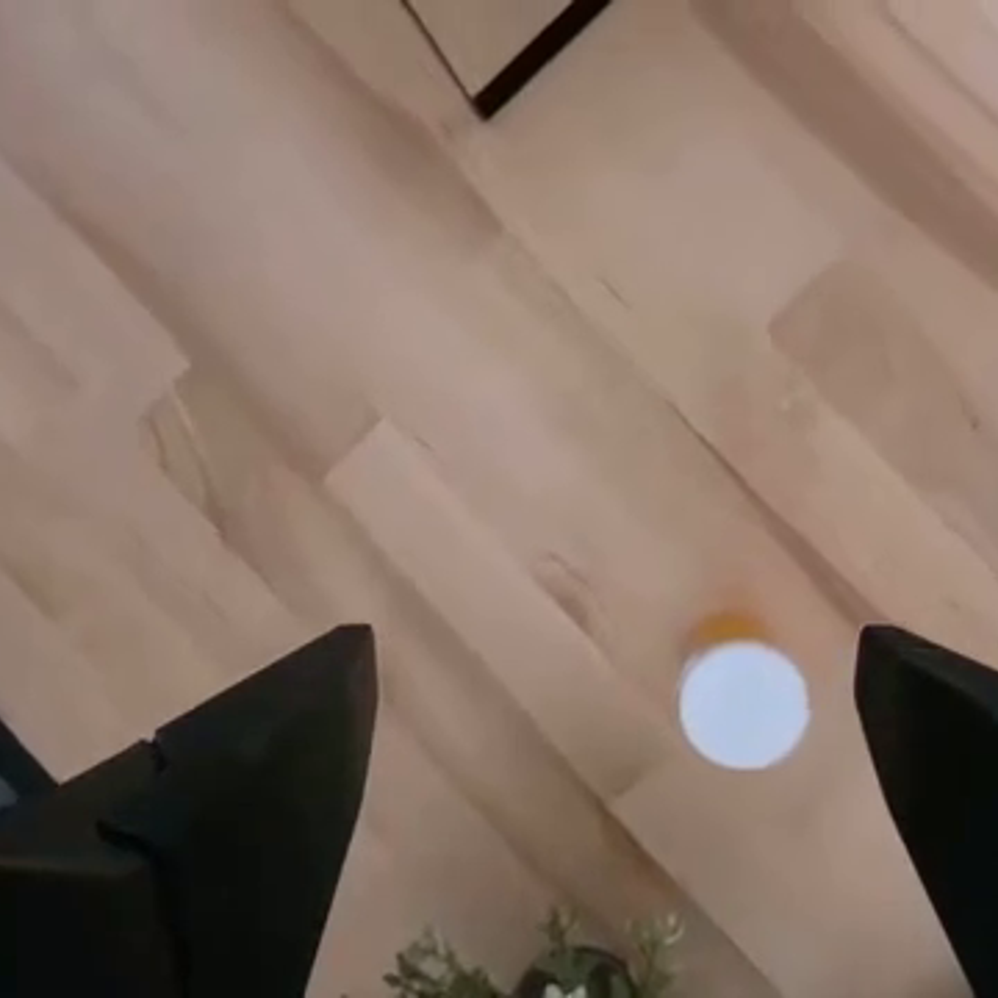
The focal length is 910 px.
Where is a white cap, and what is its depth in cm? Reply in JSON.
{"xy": [744, 697], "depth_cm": 31.2}
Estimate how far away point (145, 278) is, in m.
0.40
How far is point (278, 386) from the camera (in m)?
0.40
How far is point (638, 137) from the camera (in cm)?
36.3
